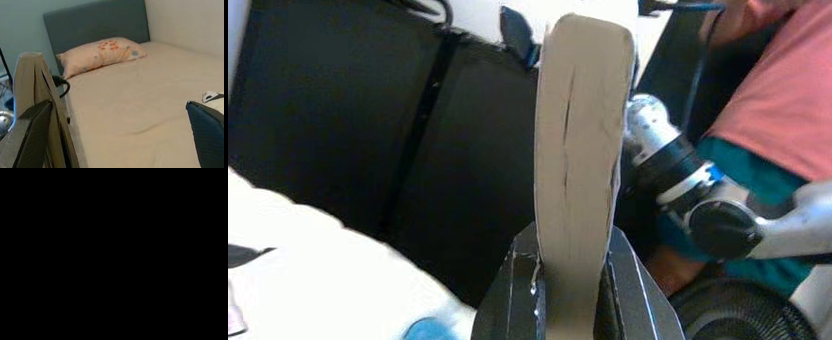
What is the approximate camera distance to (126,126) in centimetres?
84.3

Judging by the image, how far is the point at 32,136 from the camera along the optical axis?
0.268 ft

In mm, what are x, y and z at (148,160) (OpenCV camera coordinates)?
(110, 231, 669)

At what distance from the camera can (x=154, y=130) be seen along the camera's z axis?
79.6cm

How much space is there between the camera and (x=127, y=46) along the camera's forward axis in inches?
59.09

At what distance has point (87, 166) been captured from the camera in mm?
700

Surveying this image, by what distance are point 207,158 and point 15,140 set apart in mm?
78

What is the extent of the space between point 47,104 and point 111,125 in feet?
2.56

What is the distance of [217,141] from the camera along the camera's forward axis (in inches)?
3.40

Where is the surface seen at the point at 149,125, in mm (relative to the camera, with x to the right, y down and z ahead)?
(140, 154, 818)

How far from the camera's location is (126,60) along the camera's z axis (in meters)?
1.50

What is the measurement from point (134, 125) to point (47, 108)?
761mm

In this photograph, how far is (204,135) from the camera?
9.8 centimetres

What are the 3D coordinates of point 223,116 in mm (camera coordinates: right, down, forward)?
(46, 14, 93)

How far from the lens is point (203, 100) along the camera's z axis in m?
0.70
